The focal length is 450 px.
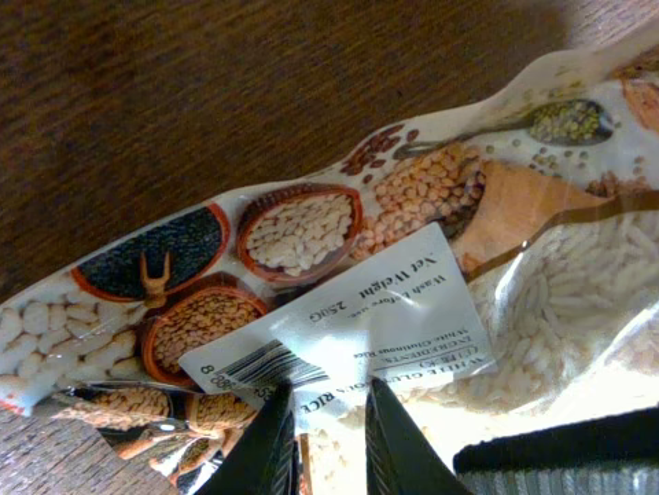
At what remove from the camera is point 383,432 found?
0.241 ft

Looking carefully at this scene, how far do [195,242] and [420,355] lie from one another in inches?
2.22

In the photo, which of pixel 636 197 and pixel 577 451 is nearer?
pixel 577 451

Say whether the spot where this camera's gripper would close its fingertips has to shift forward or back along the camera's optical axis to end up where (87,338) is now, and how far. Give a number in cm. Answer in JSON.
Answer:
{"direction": "back", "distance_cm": 1.8}

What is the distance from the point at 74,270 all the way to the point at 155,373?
0.025 m

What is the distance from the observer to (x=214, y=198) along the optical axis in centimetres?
7.8

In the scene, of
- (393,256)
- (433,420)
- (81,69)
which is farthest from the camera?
(433,420)

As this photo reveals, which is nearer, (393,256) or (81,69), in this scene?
(81,69)

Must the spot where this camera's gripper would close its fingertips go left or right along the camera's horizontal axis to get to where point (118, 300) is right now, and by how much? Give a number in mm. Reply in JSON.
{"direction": "left", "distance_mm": 36}

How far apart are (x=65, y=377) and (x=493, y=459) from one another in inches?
2.98

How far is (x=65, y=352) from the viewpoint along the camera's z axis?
76 mm

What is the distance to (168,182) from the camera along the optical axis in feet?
0.241

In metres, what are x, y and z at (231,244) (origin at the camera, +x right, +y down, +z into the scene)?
(-0.018, -0.001, 0.081)

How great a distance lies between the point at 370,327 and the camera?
0.315 feet

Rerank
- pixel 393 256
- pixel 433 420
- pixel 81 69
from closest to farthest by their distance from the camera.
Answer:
pixel 81 69
pixel 393 256
pixel 433 420

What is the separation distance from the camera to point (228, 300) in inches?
3.35

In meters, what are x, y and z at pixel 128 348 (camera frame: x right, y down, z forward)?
(-0.037, 0.018, 0.081)

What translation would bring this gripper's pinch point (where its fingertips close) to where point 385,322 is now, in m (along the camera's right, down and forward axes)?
(0.012, -0.018, 0.001)

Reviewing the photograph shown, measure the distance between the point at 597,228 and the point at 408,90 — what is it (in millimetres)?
50

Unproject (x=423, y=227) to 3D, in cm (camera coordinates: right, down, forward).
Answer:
(1.9, -0.4, 9.0)

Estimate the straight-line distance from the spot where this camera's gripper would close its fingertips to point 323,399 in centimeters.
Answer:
0.7

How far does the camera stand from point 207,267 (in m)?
0.081

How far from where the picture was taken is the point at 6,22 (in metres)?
0.057

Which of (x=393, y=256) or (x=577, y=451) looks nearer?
(x=577, y=451)

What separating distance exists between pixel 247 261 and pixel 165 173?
0.022 metres

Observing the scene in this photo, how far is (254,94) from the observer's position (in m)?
0.075
